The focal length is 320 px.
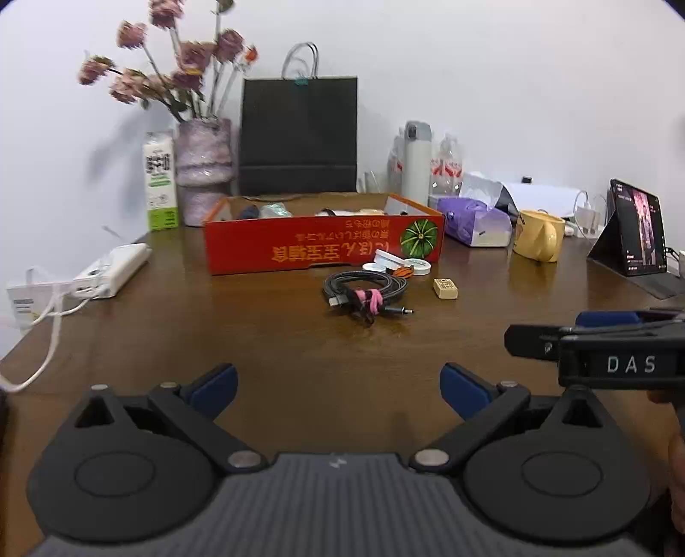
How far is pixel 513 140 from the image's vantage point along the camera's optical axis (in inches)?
29.89

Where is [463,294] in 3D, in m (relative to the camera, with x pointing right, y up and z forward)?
(0.142, -0.009, 0.348)

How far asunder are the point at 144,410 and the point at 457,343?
0.785ft

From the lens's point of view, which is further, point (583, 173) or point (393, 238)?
point (583, 173)

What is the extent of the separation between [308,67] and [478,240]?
54.2 centimetres

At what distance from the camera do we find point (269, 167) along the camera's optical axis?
617 millimetres

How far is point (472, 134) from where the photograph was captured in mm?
743

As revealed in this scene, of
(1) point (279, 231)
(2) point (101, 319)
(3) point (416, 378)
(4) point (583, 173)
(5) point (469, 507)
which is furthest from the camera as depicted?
(4) point (583, 173)

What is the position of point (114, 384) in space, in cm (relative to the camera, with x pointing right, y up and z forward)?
(-16.9, -7.4, 19.0)

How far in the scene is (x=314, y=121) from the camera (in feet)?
1.95

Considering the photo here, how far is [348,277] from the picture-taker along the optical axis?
1.197 feet

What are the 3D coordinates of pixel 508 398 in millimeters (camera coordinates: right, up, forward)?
(50, -33, 81)

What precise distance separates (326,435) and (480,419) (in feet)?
0.39

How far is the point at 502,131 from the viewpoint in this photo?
0.75 metres

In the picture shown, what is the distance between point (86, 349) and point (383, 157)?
2.388 feet

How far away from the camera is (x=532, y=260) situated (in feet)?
1.55

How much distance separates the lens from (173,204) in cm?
62.2

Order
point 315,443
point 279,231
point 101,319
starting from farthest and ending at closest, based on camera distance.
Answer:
point 279,231
point 101,319
point 315,443

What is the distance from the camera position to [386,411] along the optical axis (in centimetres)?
18.7

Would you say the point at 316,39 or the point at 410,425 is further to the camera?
the point at 316,39

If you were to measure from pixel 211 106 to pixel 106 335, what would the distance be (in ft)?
1.64

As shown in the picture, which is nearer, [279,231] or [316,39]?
[279,231]

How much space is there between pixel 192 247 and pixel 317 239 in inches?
9.54
